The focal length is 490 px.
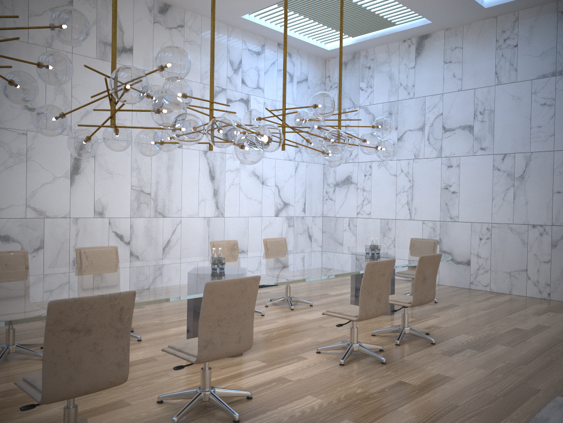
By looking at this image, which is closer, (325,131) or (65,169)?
(65,169)

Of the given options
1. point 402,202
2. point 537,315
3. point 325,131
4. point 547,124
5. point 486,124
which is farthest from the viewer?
point 325,131

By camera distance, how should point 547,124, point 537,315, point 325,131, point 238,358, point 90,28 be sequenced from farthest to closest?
point 325,131
point 547,124
point 90,28
point 537,315
point 238,358

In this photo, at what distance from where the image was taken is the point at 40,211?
714cm

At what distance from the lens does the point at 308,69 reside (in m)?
11.2

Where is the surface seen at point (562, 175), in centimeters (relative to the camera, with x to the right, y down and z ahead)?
(466, -60, 808)

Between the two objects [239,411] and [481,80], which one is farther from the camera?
[481,80]

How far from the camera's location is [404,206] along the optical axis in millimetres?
10159

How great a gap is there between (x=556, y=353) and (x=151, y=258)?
6.16 meters

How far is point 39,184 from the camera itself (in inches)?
280

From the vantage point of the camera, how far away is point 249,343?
359 centimetres

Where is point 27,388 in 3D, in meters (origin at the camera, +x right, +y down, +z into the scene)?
(-1.45, 1.01, 2.79)

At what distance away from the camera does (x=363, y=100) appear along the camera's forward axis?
429 inches

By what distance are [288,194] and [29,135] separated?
5452 mm

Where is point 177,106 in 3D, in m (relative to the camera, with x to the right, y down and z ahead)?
(-0.81, -0.82, 3.78)

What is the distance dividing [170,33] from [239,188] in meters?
3.15

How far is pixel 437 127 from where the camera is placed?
964 centimetres

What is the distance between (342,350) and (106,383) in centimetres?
286

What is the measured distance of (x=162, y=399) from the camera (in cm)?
367

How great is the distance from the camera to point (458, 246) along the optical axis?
30.6 feet

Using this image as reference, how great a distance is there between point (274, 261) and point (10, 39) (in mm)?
3448

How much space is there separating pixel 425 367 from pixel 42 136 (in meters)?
6.03

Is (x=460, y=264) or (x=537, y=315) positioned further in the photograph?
(x=460, y=264)
